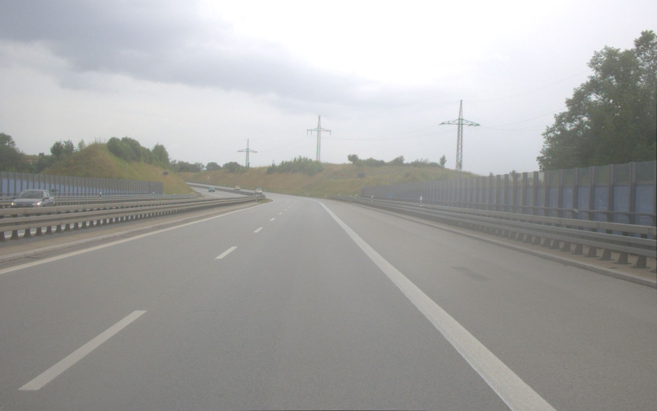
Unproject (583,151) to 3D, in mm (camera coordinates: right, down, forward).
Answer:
(9706, -1846, 44191)

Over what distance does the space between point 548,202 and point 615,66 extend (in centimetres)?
922

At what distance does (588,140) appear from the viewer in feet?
156

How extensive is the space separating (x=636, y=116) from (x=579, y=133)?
537 cm

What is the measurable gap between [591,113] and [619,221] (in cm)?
1795

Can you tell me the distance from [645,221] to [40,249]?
46.4ft

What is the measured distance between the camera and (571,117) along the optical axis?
48.6m

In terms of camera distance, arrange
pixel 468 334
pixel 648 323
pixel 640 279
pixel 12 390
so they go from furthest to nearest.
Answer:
pixel 640 279
pixel 648 323
pixel 468 334
pixel 12 390

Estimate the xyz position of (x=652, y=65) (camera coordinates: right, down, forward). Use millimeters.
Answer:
(12665, -5247, 45606)

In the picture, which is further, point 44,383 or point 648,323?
point 648,323

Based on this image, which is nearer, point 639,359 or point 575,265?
point 639,359

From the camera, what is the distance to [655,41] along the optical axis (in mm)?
46134

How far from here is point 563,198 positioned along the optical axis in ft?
121

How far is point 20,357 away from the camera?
35.3 feet

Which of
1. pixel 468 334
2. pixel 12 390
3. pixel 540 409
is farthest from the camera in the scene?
pixel 468 334

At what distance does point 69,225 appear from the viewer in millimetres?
35615

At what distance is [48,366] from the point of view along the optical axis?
33.0ft

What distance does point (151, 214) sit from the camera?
5282 cm

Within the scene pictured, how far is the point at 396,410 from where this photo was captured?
8085 millimetres

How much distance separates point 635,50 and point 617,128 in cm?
614

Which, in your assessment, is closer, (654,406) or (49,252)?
(654,406)

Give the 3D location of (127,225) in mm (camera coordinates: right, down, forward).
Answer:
(-7211, 877, 42493)

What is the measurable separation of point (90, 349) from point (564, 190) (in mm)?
27696
